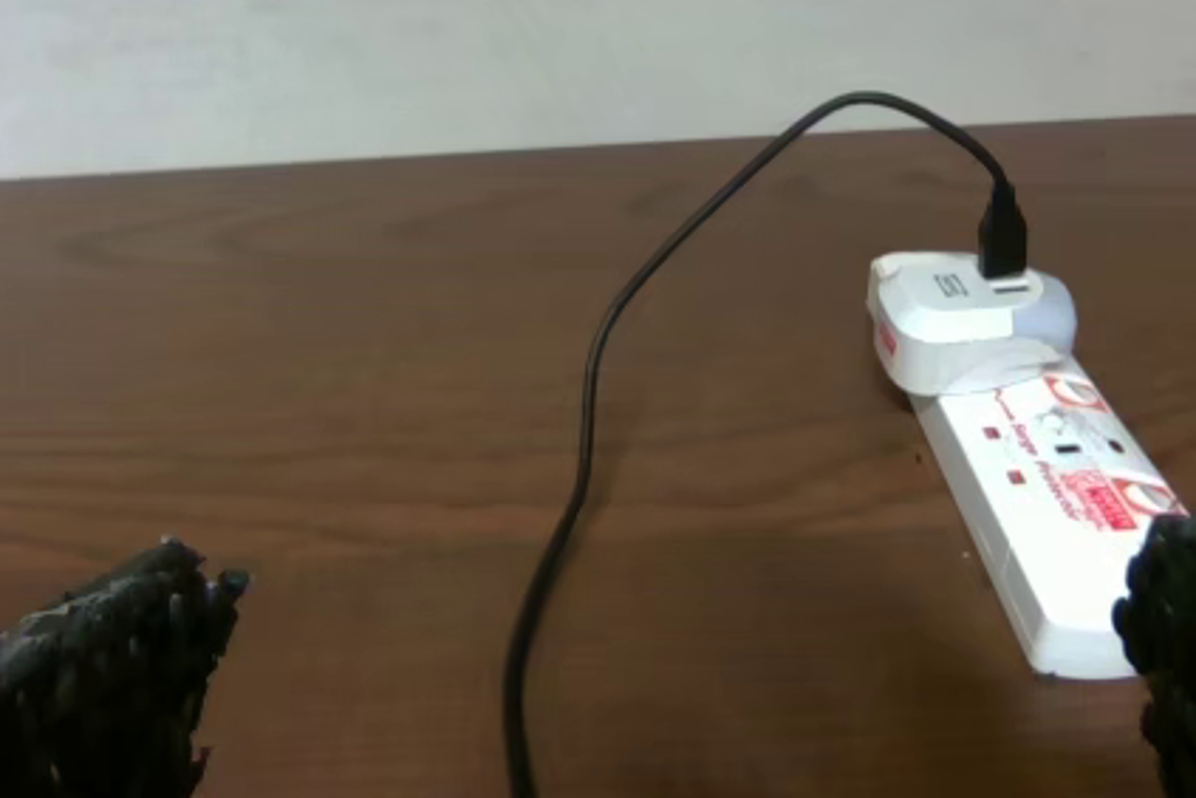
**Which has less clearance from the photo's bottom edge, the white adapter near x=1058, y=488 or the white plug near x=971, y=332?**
The white adapter.

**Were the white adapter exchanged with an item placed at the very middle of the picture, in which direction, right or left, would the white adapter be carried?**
Left.

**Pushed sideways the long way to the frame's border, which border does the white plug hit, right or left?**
Left.

